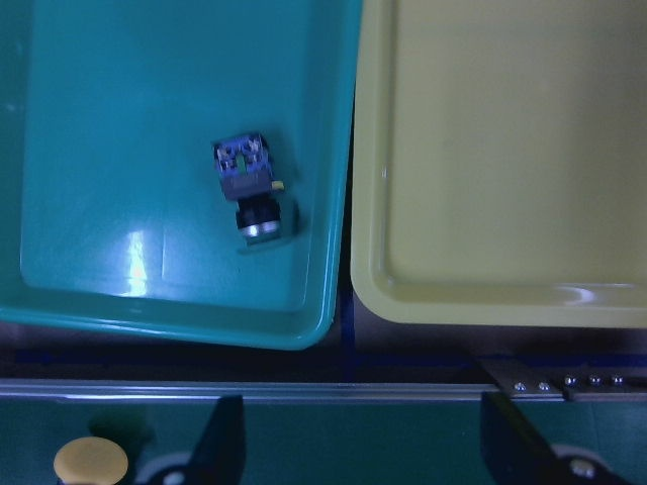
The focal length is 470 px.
- the yellow tray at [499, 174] distance to camera: 0.327 meters
- required lateral move for the yellow tray: right
